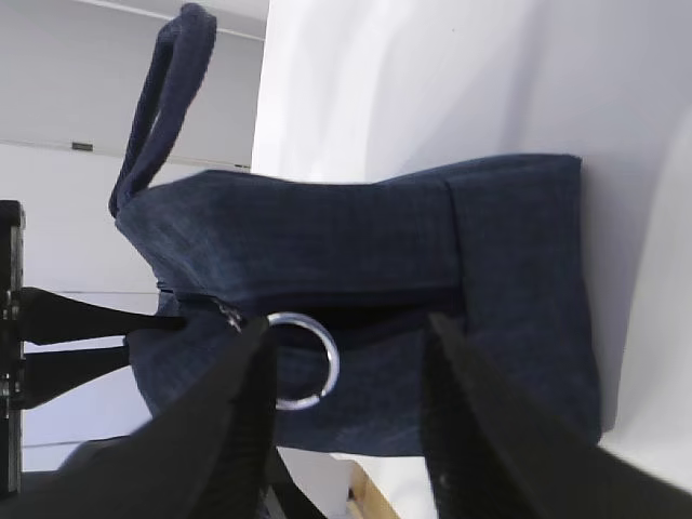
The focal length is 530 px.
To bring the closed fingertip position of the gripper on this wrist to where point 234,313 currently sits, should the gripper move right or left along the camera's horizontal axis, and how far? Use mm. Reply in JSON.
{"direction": "left", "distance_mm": 35}

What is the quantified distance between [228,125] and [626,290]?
2.297 meters

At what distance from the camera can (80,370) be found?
25.2cm

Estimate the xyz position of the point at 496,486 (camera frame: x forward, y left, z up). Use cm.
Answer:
(6.4, -1.8, -3.0)

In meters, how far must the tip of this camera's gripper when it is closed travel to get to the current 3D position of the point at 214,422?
0.048

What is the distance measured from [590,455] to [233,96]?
2.459 metres

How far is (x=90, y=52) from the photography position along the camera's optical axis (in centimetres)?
211.9

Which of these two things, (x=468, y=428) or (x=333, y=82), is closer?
(x=468, y=428)

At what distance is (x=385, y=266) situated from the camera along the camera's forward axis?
182mm

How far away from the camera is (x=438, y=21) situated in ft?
1.194

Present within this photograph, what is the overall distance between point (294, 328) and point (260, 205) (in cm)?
4.0

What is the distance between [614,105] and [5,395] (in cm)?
29.9

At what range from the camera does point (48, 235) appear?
197.2 cm

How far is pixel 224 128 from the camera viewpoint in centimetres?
235.7

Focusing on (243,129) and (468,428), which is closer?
(468,428)

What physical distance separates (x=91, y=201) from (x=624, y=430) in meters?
2.123

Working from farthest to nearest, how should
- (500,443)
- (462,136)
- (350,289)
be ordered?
(462,136), (350,289), (500,443)

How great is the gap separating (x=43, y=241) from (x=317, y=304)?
2110 millimetres

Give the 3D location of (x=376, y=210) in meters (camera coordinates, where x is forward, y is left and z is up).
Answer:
(0.179, -0.010, 0.010)

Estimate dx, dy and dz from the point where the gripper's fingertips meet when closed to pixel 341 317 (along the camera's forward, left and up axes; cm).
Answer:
(5.3, 0.1, 0.0)

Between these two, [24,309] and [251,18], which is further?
[251,18]

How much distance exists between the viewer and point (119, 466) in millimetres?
66

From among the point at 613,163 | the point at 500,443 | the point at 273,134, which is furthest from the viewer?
the point at 273,134

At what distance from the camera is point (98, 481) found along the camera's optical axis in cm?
6.2

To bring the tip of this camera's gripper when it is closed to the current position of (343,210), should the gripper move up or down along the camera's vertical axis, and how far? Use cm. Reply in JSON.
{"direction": "up", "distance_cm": 3.5}

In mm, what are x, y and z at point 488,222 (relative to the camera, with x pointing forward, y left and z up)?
(194, -51, 7)

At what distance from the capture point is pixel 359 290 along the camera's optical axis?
179mm
